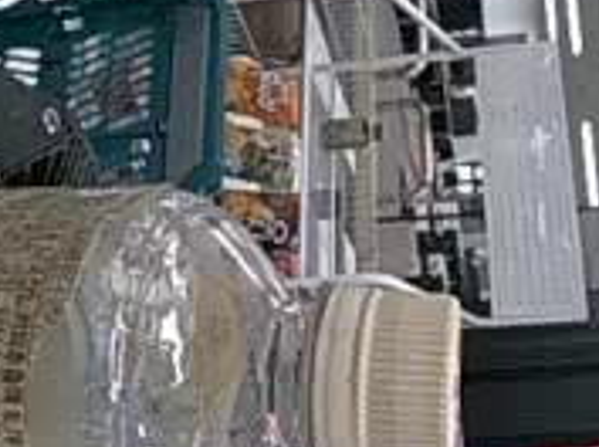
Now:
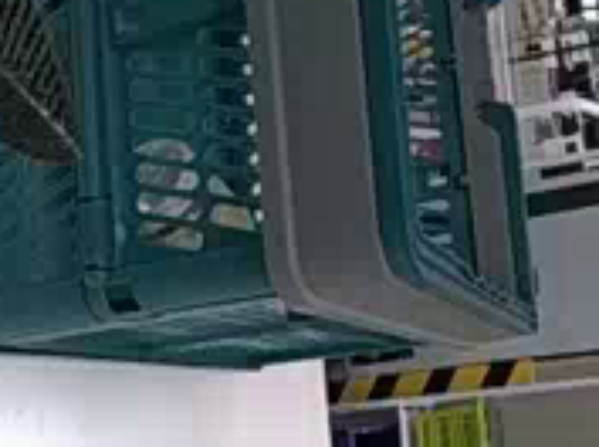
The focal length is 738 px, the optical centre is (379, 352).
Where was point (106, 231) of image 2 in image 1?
out of view
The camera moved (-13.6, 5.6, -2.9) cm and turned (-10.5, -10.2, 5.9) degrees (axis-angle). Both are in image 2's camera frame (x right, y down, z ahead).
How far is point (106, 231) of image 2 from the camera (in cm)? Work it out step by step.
In image 1: out of view, so can't triangulate
Estimated depth: about 31.1 cm
